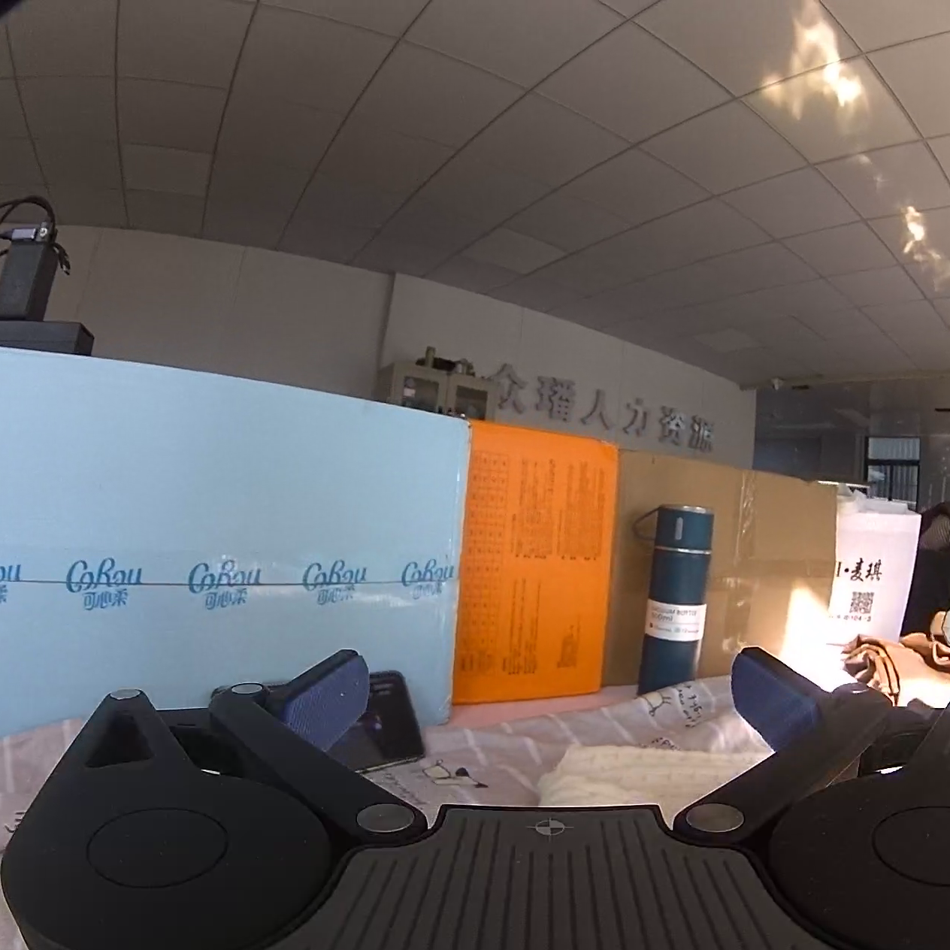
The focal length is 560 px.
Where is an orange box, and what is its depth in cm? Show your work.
Position in the image: (540, 572)
Edge pixels: (526, 700), (546, 431)
Apparent span = sqrt((546 - 526)^2 + (700 - 431)^2) = 270 px
Actual span ≈ 28.3 cm
Depth = focal length * actual span / apparent span = 560 * 28.3 / 270 = 58.7 cm
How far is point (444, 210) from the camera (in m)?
2.943
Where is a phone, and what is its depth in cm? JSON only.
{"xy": [382, 722], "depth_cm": 39.6}
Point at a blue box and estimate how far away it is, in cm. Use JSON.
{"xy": [198, 557], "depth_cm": 31.3}
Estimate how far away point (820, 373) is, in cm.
528.5
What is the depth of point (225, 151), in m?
2.090
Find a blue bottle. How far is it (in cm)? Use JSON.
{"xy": [675, 598], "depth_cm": 58.2}
